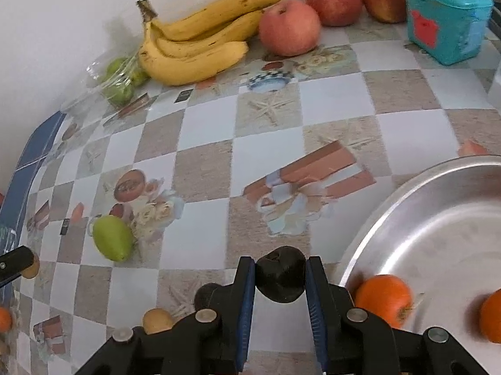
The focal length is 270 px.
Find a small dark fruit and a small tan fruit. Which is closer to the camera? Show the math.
Small dark fruit: at (280, 275), depth ≈ 12.1 cm
Small tan fruit: at (157, 321), depth ≈ 17.4 cm
Compare the depths: 12.1 < 17.4
Closer to the camera: small dark fruit
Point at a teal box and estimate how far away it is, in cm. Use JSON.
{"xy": [446, 16], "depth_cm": 17.4}
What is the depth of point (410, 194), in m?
0.151
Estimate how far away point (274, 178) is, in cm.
22.1
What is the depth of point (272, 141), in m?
0.238
